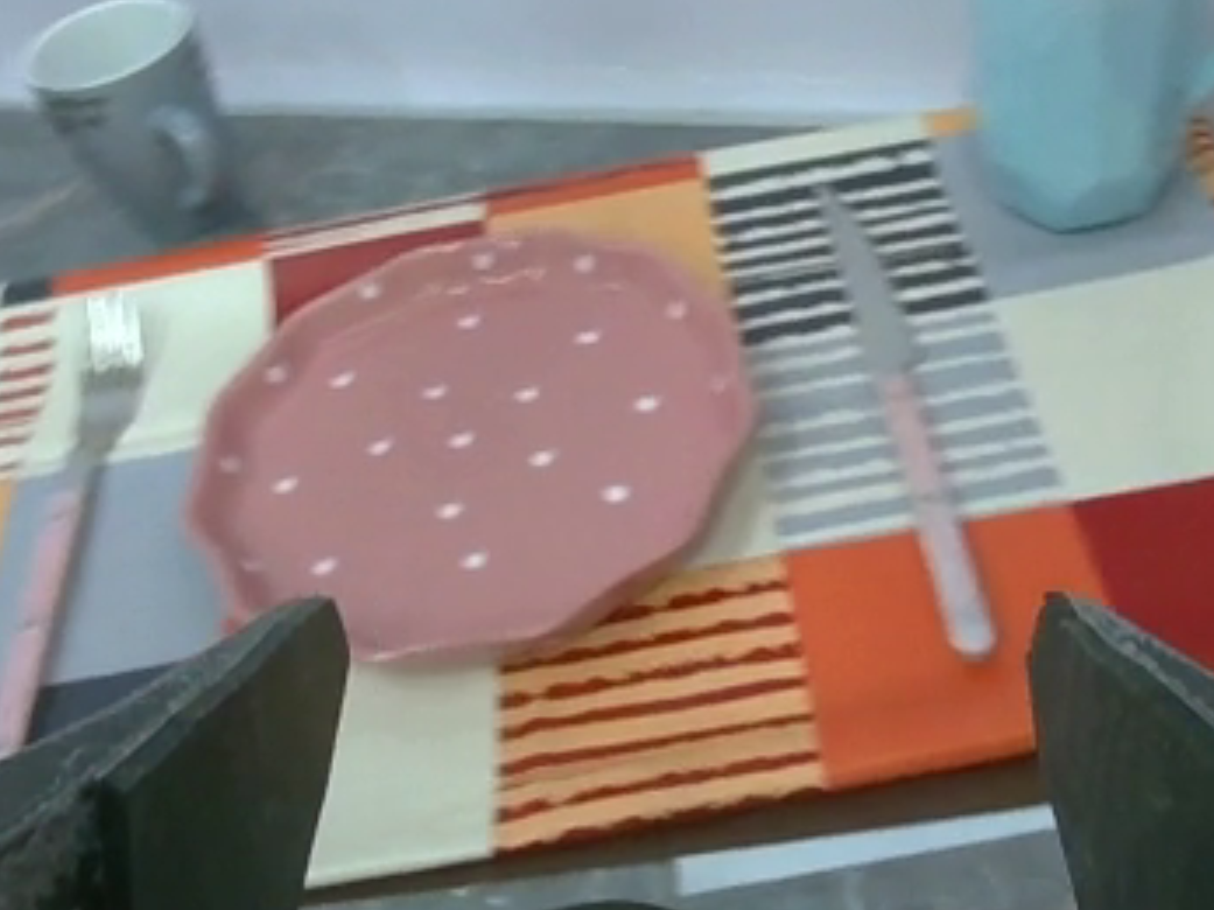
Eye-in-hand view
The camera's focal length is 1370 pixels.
The knife or the grey mug, farther from camera?
the grey mug
Tell me how wide the grey mug is.
0.06 metres
What is the longest dimension of the grey mug?
0.10 metres
What's the distance from my viewpoint to the fork?
0.56 metres
